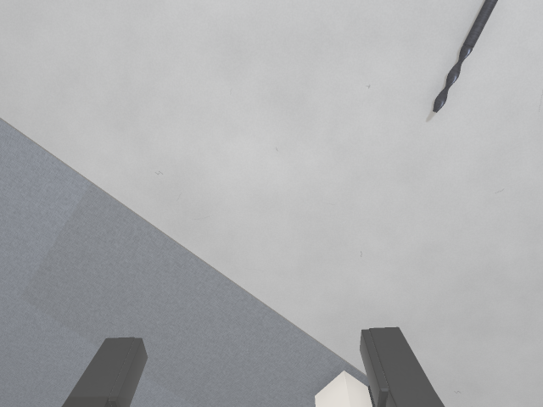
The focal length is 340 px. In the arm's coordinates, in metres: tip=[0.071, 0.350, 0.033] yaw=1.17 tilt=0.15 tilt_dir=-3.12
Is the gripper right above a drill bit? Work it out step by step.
Drill bit: at (465, 51)
Going straight down, the gripper lands at: (269, 237)
Offset right in the picture ~ 0.092 m
Offset up in the picture ~ 0.092 m
Picture right, in the arm's axes = (cos(yaw), sin(yaw)) = (cos(1.17), sin(1.17)) = (0.390, 0.921)
Picture up, in the arm's axes = (-sin(yaw), cos(yaw)) = (-0.921, 0.390)
Move = offset right * picture right + offset up * picture up = 0.092 * (0.390, 0.921) + 0.092 * (-0.921, 0.390) = (-0.049, 0.121) m
Goal = tip + move = (0.071, 0.350) + (-0.049, 0.121) = (0.022, 0.471) m
Distance to move = sqrt((-0.049)**2 + 0.121**2) = 0.131 m
Lined up (within 0.02 m)? 0.131 >= 0.02, so no
